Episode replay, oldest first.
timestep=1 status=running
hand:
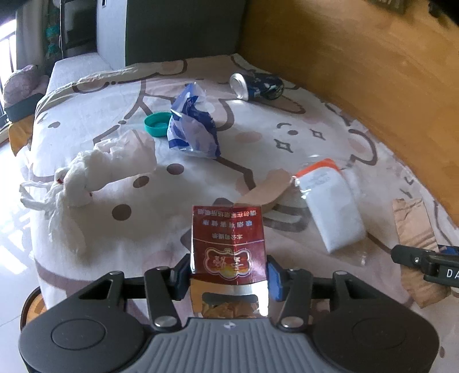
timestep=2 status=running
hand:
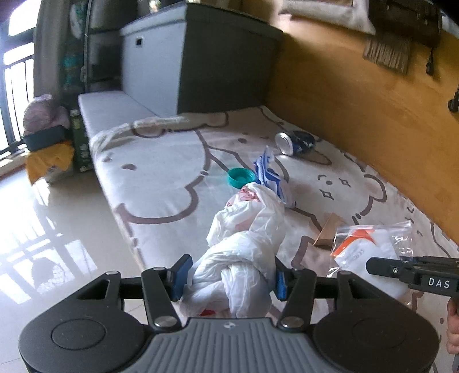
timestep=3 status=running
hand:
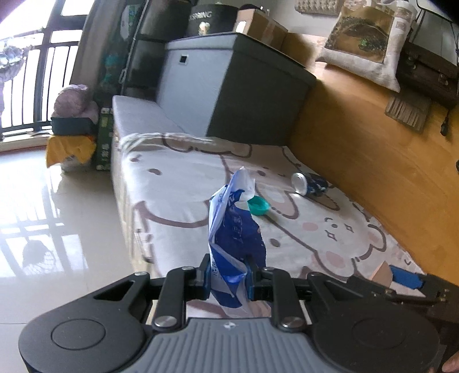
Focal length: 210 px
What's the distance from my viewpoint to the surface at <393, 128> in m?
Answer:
0.468 m
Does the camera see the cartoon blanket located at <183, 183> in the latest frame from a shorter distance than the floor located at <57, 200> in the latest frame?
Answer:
yes
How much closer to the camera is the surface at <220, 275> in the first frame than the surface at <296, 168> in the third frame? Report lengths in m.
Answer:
0.604 m
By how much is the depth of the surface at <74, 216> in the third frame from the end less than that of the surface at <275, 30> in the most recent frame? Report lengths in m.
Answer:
0.501 m
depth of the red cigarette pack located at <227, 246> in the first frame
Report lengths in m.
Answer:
0.136 m
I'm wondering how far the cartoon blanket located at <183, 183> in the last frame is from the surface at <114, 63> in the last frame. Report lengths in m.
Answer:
1.484 m
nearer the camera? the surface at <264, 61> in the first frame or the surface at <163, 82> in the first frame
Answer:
the surface at <163, 82> in the first frame
